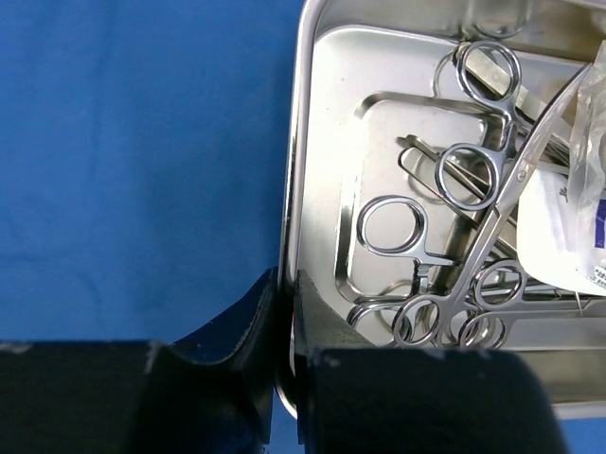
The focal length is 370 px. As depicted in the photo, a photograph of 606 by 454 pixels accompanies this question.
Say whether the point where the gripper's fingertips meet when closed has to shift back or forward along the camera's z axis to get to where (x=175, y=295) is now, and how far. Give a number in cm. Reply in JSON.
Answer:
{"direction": "forward", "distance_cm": 2.4}

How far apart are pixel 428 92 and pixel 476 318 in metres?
0.10

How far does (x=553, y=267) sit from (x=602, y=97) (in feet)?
0.23

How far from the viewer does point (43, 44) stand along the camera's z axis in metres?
0.15

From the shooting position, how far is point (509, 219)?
0.16 meters

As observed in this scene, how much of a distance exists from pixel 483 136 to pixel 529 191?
30 mm

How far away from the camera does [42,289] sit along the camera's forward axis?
0.542 ft

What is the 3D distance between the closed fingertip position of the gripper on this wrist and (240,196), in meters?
0.04

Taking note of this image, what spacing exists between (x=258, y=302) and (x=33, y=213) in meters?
0.12

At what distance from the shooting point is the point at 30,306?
166 millimetres

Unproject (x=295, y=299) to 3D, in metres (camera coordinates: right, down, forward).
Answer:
(-0.001, 0.020, 0.108)

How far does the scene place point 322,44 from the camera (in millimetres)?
149

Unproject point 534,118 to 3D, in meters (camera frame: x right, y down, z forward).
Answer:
(0.099, -0.048, 0.156)

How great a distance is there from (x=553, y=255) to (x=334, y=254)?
3.54 inches

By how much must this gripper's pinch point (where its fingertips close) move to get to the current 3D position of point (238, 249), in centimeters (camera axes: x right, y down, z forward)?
(-2.4, -0.9, 2.3)

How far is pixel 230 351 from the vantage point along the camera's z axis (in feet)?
0.22

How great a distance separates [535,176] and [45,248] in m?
0.21

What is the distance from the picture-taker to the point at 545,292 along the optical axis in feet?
0.56

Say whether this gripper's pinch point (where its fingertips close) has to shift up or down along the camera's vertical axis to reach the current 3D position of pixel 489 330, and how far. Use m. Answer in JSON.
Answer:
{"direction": "down", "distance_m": 0.028}

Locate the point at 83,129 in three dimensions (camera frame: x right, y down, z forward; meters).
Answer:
(-0.091, -0.043, 0.154)

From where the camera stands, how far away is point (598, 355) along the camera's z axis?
0.565ft

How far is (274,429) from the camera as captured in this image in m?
0.19
